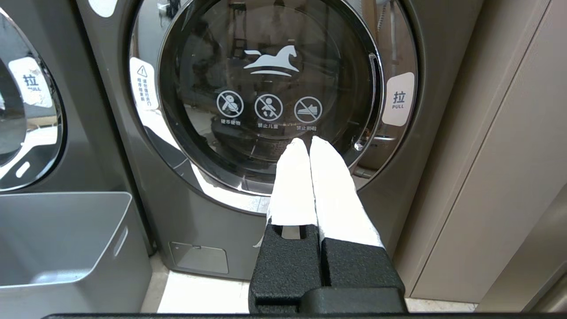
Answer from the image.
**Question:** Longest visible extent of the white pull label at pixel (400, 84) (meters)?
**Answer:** 0.094 meters

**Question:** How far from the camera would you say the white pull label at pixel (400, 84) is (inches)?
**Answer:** 19.8 inches

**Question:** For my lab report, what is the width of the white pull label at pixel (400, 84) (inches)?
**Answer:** 2.0 inches

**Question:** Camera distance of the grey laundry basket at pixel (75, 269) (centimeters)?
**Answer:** 86.4 centimeters

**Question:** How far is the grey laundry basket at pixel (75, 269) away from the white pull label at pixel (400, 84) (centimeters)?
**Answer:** 102.1 centimeters

